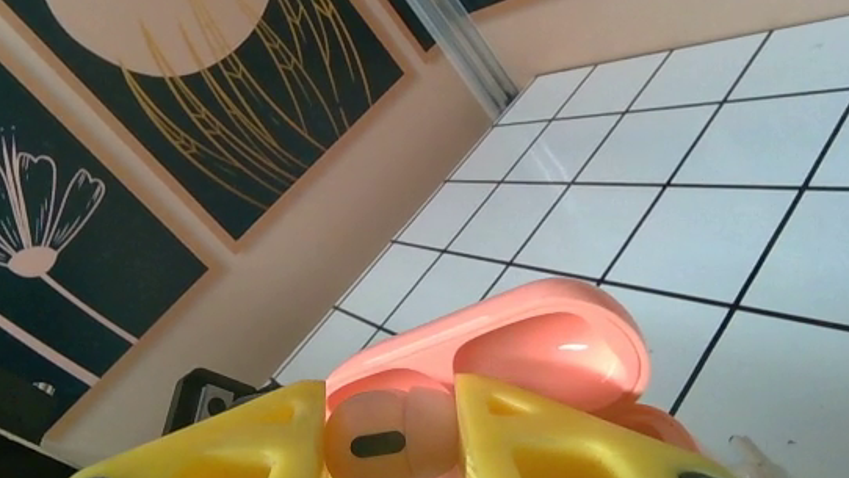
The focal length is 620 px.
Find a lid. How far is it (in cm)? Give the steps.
Pixel: (555, 336)
Edges: (380, 344), (644, 345)
Span in the image = √((644 − 380)² + (345 − 344)²) = 264 px
Real span ≈ 4.0 cm
Distance = focal length × real span ÷ span in the image = 620 × 4.0 ÷ 264 = 9.4 cm
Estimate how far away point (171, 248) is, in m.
0.678
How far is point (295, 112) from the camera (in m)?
0.744
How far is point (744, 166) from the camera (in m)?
0.442
